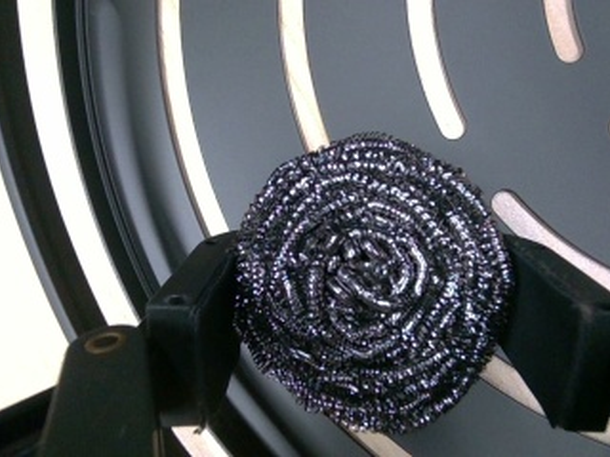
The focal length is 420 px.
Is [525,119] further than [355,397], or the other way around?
[525,119]

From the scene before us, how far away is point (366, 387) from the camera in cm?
7.8

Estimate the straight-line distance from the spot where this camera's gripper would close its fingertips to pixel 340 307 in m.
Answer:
0.036

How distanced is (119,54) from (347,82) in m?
0.075

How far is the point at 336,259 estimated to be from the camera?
0.257 feet

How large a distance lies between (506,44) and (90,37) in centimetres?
13.3

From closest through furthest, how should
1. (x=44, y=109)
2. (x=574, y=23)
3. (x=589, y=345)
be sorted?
(x=589, y=345) < (x=574, y=23) < (x=44, y=109)

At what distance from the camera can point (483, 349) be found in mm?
79

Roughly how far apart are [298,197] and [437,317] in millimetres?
35

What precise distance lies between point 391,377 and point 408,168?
0.132ft

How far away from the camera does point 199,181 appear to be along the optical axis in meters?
0.137

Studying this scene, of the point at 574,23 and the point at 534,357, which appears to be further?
the point at 574,23

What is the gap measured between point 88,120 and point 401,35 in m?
0.104

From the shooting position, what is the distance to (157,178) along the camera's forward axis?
0.138 metres

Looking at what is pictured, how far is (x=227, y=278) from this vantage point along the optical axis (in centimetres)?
8.2

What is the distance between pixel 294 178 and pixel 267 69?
0.067 metres

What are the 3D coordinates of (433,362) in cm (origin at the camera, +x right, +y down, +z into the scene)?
(2.5, 2.6, 7.7)

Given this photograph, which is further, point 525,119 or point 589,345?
point 525,119

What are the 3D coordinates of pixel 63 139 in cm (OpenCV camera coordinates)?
(-8.2, -3.0, 14.5)

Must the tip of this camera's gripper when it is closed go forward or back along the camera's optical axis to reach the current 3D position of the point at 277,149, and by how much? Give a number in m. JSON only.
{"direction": "forward", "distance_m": 0.022}

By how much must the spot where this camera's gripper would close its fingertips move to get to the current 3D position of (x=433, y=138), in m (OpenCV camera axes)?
(0.025, -0.035, 0.015)

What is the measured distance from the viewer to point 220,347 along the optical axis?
0.080 metres

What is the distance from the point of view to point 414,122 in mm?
127

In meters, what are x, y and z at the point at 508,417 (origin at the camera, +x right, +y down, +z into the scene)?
(0.063, 0.059, 0.125)

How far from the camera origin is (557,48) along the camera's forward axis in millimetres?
121

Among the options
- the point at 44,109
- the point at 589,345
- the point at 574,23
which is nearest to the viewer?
the point at 589,345

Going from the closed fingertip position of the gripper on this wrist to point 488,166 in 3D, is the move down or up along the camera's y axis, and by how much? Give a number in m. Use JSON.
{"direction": "up", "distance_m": 0.026}
